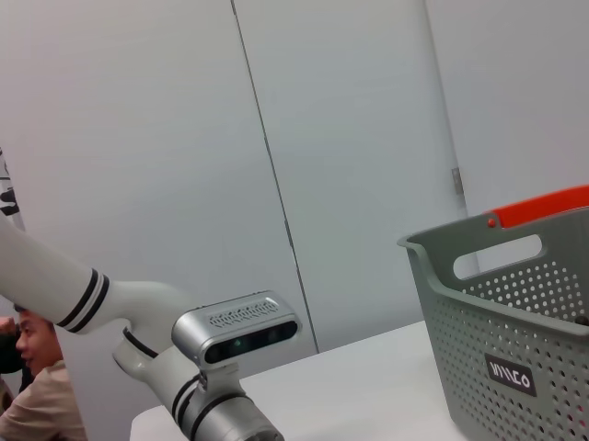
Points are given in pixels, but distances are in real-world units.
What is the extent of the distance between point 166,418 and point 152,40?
1.822 feet

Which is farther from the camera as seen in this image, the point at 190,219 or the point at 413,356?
the point at 190,219

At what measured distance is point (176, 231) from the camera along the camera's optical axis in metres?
0.893

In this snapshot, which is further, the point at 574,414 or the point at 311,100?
the point at 311,100

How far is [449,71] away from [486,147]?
138 millimetres

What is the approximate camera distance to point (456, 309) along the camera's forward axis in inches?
18.92

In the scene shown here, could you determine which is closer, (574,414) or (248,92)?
(574,414)

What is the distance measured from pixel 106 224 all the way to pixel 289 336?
0.489 meters

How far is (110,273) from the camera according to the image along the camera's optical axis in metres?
0.881

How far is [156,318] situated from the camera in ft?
1.796

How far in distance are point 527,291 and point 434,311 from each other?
6.24 inches

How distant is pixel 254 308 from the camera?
19.68 inches

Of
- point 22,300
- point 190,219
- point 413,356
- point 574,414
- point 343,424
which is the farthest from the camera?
point 190,219

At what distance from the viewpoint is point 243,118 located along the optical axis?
89.1 centimetres

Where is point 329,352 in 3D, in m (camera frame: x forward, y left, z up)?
(0.856, -0.046, -0.199)

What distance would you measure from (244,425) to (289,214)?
0.492 meters

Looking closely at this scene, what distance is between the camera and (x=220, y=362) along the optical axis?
0.455 metres

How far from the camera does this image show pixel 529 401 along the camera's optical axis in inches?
16.17

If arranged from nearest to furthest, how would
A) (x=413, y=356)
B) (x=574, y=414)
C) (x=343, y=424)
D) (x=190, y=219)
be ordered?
(x=574, y=414) < (x=343, y=424) < (x=413, y=356) < (x=190, y=219)

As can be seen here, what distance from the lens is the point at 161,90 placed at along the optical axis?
870 mm

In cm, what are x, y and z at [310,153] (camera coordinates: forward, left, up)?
(91.1, -1.7, 11.3)

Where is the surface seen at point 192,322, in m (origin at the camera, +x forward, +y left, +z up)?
(0.474, 0.091, -0.084)

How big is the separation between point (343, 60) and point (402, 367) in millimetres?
487
